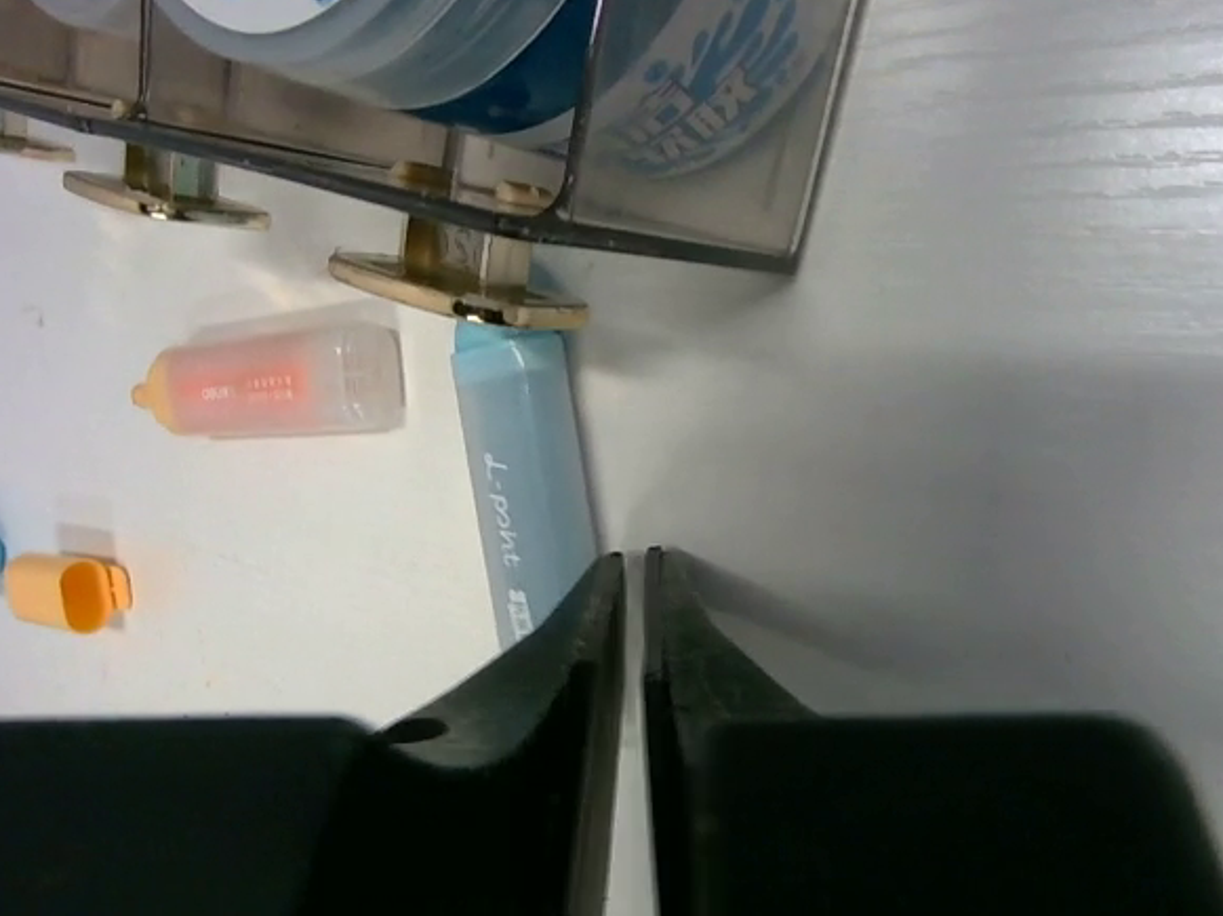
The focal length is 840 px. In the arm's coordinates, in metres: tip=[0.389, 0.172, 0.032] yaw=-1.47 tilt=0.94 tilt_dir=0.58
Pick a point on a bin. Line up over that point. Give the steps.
Bin: pixel (819, 142)
Going straight down, the gripper lands at: (650, 566)
Offset right in the image ≈ 0.035 m
Offset up in the image ≈ 0.069 m
Image right, in the arm's axes = (cos(yaw), sin(yaw)) = (cos(-1.47), sin(-1.47)) = (0.101, -0.995)
Image up, in the arm's axes = (-sin(yaw), cos(yaw)) = (0.995, 0.101)
Move = offset right × image right + offset up × image up = 0.035 × (0.101, -0.995) + 0.069 × (0.995, 0.101) = (0.072, -0.028) m
Goal = tip + move = (0.389, 0.172) + (0.072, -0.028) = (0.461, 0.144) m
Distance to move = √(0.072² + (-0.028)²) = 0.077 m
Lined up to begin with (within 0.02 m)? 0.077 ≥ 0.02, so no
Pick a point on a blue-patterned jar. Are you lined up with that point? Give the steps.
Blue-patterned jar: pixel (325, 5)
Going straight down, the gripper lands at: (650, 566)
Offset right in the image ≈ 0.017 m (as if seen from straight overhead; perspective puts the point's pixel left of the landing spot)
Offset up in the image ≈ 0.067 m
Image right, in the arm's axes = (cos(yaw), sin(yaw)) = (cos(-1.47), sin(-1.47)) = (0.101, -0.995)
Image up, in the arm's axes = (-sin(yaw), cos(yaw)) = (0.995, 0.101)
Move = offset right × image right + offset up × image up = 0.017 × (0.101, -0.995) + 0.067 × (0.995, 0.101) = (0.068, -0.010) m
Goal = tip + move = (0.389, 0.172) + (0.068, -0.010) = (0.457, 0.162) m
Distance to move = √(0.068² + (-0.010)²) = 0.069 m
Lined up (within 0.02 m)? 0.069 ≥ 0.02, so no
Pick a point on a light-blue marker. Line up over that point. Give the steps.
Light-blue marker: pixel (525, 479)
Going straight down, the gripper lands at: (650, 566)
Offset right in the image ≈ -0.017 m
Offset up in the image ≈ 0.017 m
Image right, in the arm's axes = (cos(yaw), sin(yaw)) = (cos(-1.47), sin(-1.47)) = (0.101, -0.995)
Image up, in the arm's axes = (-sin(yaw), cos(yaw)) = (0.995, 0.101)
Move = offset right × image right + offset up × image up = -0.017 × (0.101, -0.995) + 0.017 × (0.995, 0.101) = (0.015, 0.019) m
Goal = tip + move = (0.389, 0.172) + (0.015, 0.019) = (0.404, 0.191) m
Distance to move = √(0.015² + 0.019²) = 0.024 m
Lined up to begin with (within 0.02 m)? 0.024 ≥ 0.02, so no
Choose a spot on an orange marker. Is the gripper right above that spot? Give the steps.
Orange marker: pixel (272, 384)
Going straight down, the gripper lands at: (650, 566)
Offset right in the image ≈ -0.089 m
Offset up in the image ≈ 0.035 m
Image right, in the arm's axes = (cos(yaw), sin(yaw)) = (cos(-1.47), sin(-1.47)) = (0.101, -0.995)
Image up, in the arm's axes = (-sin(yaw), cos(yaw)) = (0.995, 0.101)
Move = offset right × image right + offset up × image up = -0.089 × (0.101, -0.995) + 0.035 × (0.995, 0.101) = (0.026, 0.092) m
Goal = tip + move = (0.389, 0.172) + (0.026, 0.092) = (0.415, 0.264) m
Distance to move = √(0.026² + 0.092²) = 0.096 m
Lined up (within 0.02 m)? 0.096 ≥ 0.02, so no
